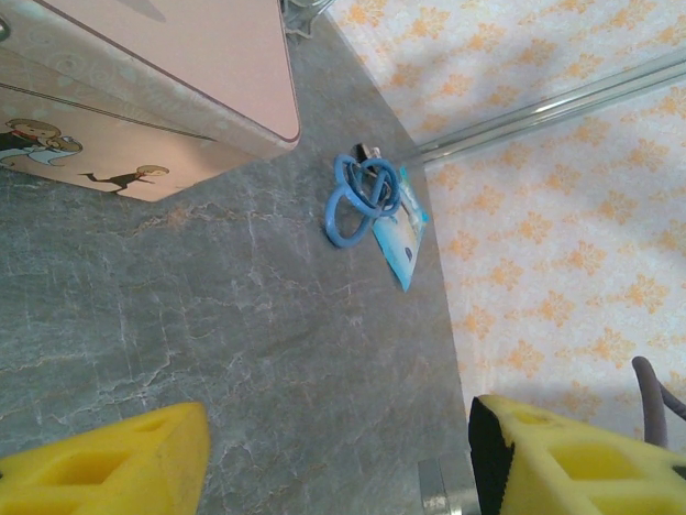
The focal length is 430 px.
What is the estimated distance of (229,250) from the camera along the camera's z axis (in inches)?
10.20

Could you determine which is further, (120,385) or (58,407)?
(120,385)

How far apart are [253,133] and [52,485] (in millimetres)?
127

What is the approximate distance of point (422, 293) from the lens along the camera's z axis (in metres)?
0.602

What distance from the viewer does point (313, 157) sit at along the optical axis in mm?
394

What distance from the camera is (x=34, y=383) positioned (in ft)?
0.490

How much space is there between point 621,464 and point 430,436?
46.5cm

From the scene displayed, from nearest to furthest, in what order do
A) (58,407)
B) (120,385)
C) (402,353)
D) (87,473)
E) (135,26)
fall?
(87,473), (135,26), (58,407), (120,385), (402,353)

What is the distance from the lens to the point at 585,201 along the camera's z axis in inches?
28.12

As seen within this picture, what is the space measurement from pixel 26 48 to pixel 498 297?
2.414 feet

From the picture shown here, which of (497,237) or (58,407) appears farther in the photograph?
(497,237)

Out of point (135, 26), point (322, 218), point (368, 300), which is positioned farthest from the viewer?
point (368, 300)

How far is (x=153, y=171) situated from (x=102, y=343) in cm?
7.4

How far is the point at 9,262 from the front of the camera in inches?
5.95

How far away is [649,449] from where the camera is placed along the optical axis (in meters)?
0.068

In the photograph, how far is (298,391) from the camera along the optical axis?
28.8 centimetres

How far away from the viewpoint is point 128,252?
196mm

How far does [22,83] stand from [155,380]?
130 millimetres

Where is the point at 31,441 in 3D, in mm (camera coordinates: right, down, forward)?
(-106, 63, 144)

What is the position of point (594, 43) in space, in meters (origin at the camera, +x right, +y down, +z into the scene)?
(0.378, -0.322, 0.650)

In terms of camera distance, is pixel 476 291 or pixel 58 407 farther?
pixel 476 291

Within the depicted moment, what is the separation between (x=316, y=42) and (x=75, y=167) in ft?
1.219

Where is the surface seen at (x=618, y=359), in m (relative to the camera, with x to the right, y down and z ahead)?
(0.406, 0.150, 0.636)
